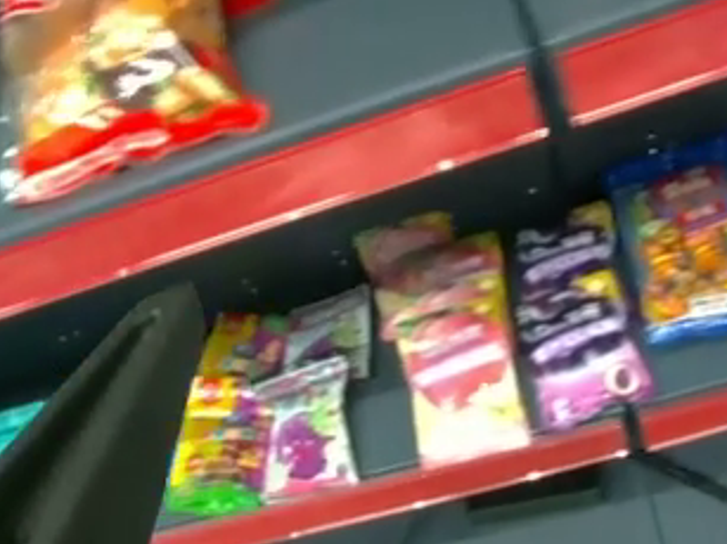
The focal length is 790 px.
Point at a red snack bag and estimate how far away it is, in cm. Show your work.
Position in the image: (121, 91)
Edge pixels: (0, 57), (223, 29)
Apparent size = √((223 - 0)² + (57 - 29)²) = 225 px
Physical size ≈ 14.0 cm
Depth = focal length × physical size / apparent size = 790 × 14.0 / 225 = 49.2 cm
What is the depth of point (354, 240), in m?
0.921
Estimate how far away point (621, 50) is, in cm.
41.0
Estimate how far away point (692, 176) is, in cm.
82.3
